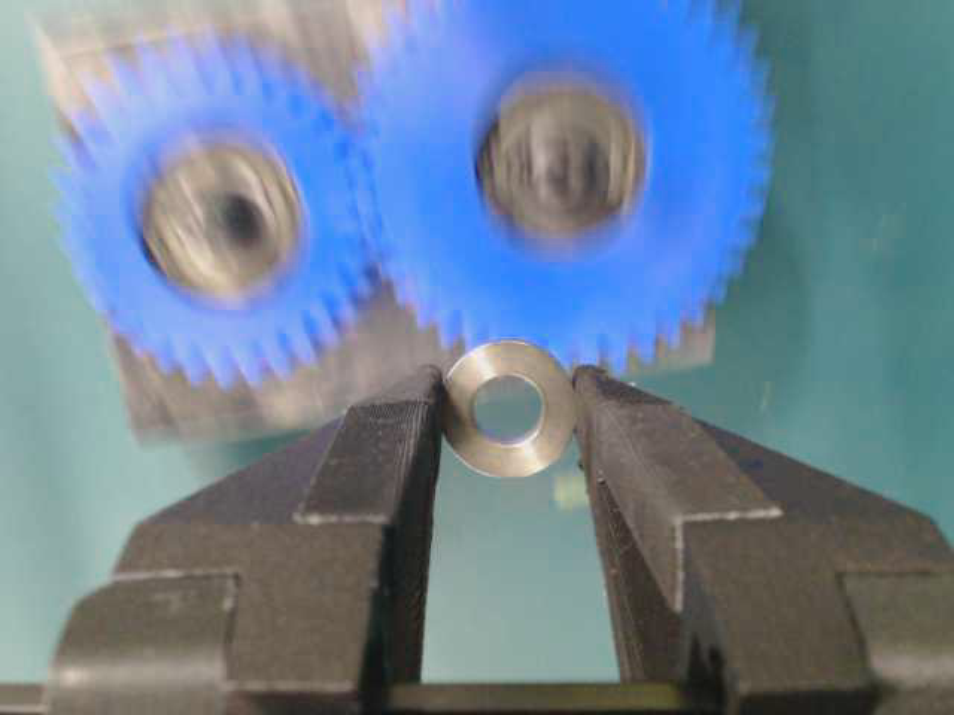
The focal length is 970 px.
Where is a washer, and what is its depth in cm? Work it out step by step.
Location: (528, 455)
Opposite edges: (509, 340), (509, 477)
Span in the image = 477 - 340 = 137 px
Actual span ≈ 2.3 cm
Depth = focal length * actual span / span in the image = 970 * 2.3 / 137 = 16.3 cm
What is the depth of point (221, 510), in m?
0.09
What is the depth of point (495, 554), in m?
0.29
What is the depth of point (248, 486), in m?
0.10
